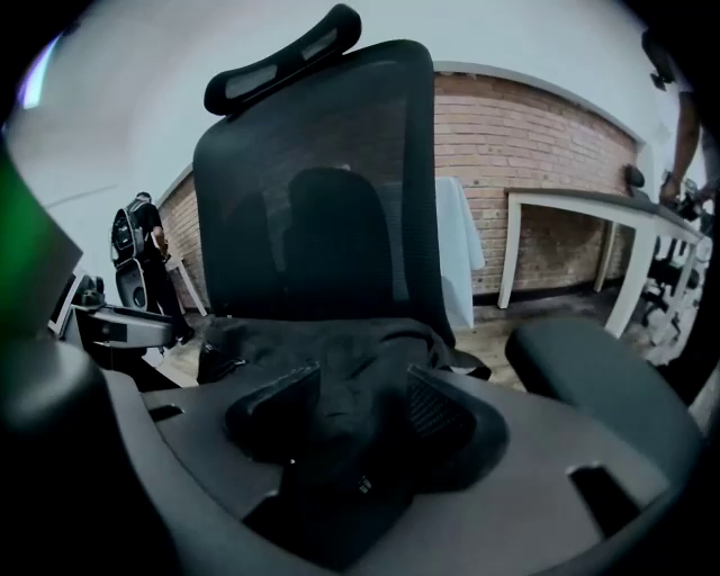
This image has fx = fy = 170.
Looking through the camera, pixel (493, 159) is about twenty-five inches away.
Measured from the camera, the closer of pixel (461, 241) and pixel (497, 312) is pixel (461, 241).
Along the viewing axis, pixel (514, 249) lies beyond pixel (466, 298) by eighteen inches.
The distance between the lens and pixel (511, 206) is twenty-seven inches.
The straight-line distance between pixel (461, 241) and pixel (493, 159) is thirty-two inches.
The camera is separated from pixel (477, 176) by twenty-seven inches.
